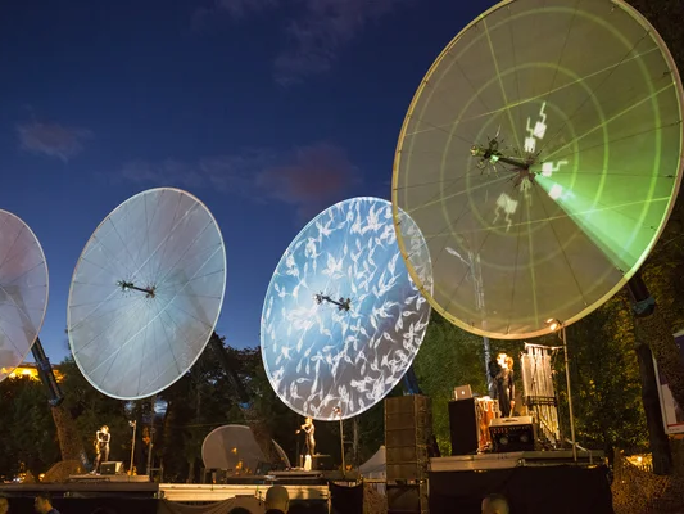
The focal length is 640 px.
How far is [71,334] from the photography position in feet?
78.7

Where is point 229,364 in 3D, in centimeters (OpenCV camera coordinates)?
(-423, 401, 2393)

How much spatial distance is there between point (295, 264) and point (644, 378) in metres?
13.9

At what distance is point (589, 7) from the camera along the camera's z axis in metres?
12.0

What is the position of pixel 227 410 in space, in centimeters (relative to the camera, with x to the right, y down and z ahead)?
(-882, 1185, 4936)

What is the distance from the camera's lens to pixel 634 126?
37.4 ft

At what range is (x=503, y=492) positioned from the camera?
10.5m

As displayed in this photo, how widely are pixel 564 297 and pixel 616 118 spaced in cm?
345

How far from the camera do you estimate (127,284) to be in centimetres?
2193

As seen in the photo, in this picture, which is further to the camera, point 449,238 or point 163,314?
point 163,314

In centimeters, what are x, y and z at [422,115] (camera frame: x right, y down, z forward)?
(192, -337, 1510)

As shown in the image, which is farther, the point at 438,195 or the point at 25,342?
the point at 25,342

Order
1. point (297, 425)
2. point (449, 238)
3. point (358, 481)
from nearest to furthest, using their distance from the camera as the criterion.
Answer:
point (449, 238) → point (358, 481) → point (297, 425)

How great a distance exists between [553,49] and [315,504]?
1178cm

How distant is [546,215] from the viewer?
1274 cm

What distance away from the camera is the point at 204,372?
170 feet

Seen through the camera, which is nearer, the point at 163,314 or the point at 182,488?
the point at 182,488

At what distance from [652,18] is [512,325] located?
13.3m

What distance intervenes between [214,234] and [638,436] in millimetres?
20390

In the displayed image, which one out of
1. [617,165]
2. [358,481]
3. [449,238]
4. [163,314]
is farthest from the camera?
[163,314]

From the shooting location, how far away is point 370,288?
21.3 metres

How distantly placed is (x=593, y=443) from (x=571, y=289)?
18883mm

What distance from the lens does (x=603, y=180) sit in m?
11.9
